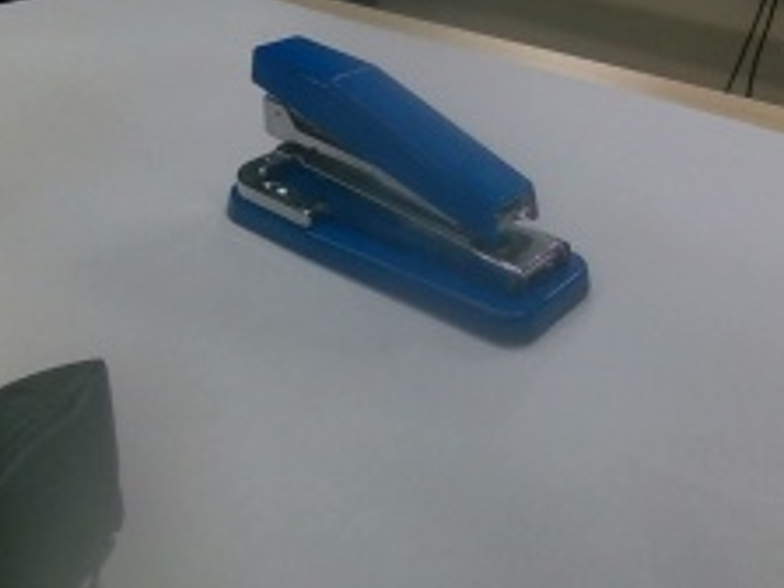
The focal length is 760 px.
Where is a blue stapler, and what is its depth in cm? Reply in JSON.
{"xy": [379, 194], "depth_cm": 25.5}
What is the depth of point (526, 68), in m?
0.43
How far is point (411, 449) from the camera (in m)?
0.19
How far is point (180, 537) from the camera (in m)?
0.17
